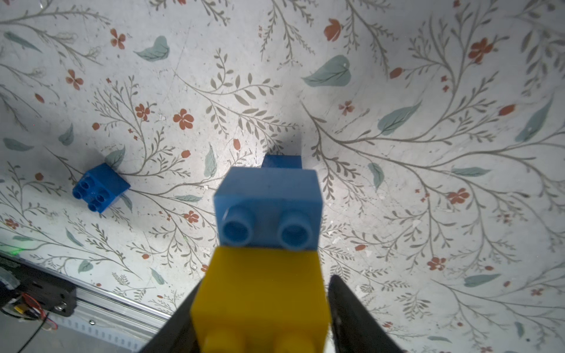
wrist cam up-down from the gripper axis to the small blue brick near <273, 161>	2.5 centimetres up
the blue block near <101, 185> ahead of fingertips along the tool axis	9.2 centimetres
gripper lateral delta to the blue block near <101, 185>	15.9 centimetres left
